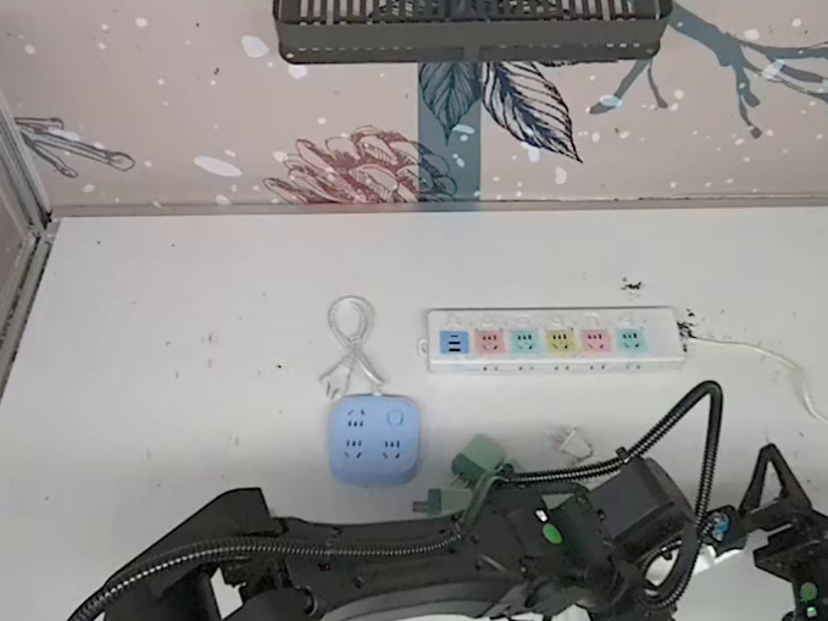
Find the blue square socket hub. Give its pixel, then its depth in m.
(373, 437), 0.982 m
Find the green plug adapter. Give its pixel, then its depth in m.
(483, 454), 0.984 m
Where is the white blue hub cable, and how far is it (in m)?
(350, 316), 1.113 m
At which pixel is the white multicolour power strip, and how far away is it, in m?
(457, 339), 1.054 m
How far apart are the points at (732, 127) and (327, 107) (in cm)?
54.2
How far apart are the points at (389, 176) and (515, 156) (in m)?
0.177
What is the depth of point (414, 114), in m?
1.158
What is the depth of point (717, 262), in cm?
116.5
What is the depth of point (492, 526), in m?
0.600
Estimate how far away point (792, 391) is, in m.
1.040
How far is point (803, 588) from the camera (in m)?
0.709
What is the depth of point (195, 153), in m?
1.213
